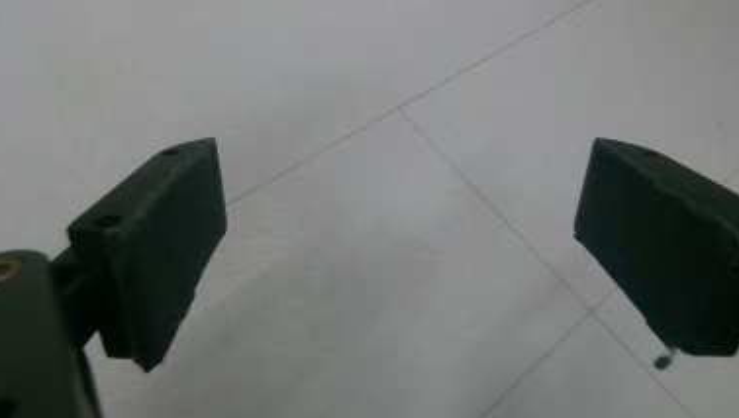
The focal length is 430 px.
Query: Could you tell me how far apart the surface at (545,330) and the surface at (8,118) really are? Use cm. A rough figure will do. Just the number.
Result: 19
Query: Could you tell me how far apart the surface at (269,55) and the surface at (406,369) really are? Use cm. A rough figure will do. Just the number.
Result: 13
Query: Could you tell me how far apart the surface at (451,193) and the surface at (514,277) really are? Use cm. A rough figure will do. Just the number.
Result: 3
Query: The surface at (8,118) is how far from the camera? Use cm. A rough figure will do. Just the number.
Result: 15
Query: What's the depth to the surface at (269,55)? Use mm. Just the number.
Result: 166
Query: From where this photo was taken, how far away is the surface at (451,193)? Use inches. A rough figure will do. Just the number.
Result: 6
